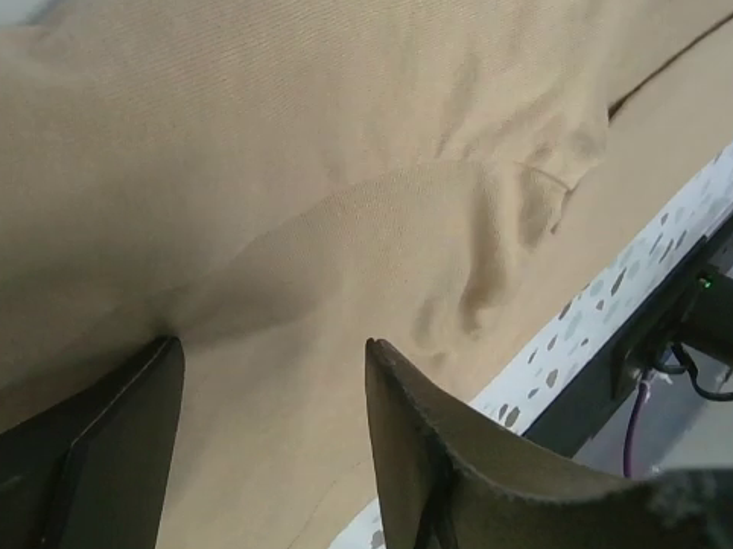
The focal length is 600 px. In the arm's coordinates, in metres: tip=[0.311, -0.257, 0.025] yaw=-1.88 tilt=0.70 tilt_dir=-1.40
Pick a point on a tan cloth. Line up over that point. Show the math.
Tan cloth: pixel (329, 105)
Where the gripper would land: (256, 333)
Offset right in the image ≈ 0.025 m
Offset up in the image ≈ 0.054 m
Image right, in the arm's axes = (cos(yaw), sin(yaw)) = (cos(-1.88), sin(-1.88)) = (-0.304, -0.953)
Image up, in the arm's axes = (-sin(yaw), cos(yaw)) = (0.953, -0.304)
Move = offset right × image right + offset up × image up = 0.025 × (-0.304, -0.953) + 0.054 × (0.953, -0.304) = (0.044, -0.040) m
New position = tip + move = (0.311, -0.257) + (0.044, -0.040) = (0.355, -0.297) m
Distance to move = √(0.044² + (-0.040)²) = 0.059 m
Lined up already (within 0.02 m)? 0.059 ≥ 0.02, so no
